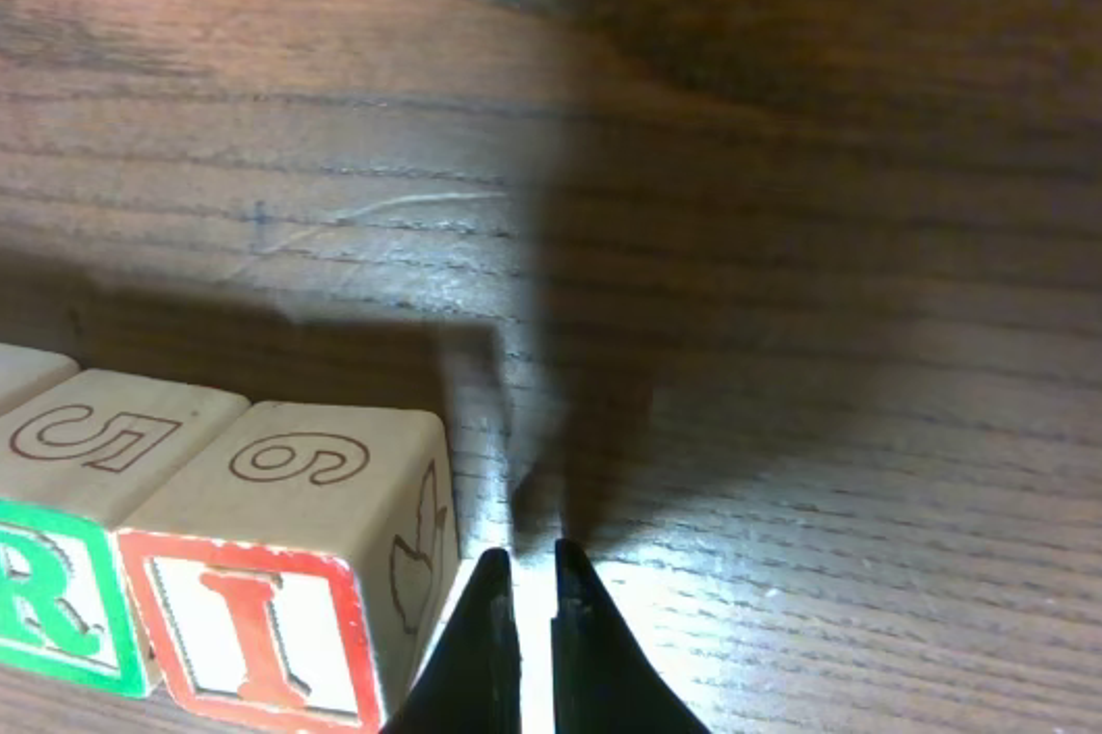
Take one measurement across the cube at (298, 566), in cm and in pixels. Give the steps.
Actual span ≈ 4.2 cm
Endpoints: (124, 555), (451, 577)
Apparent span = sqrt((451 - 124)^2 + (577 - 555)^2) = 328 px
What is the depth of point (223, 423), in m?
0.095
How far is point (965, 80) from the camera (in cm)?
6.6
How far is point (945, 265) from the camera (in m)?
0.073
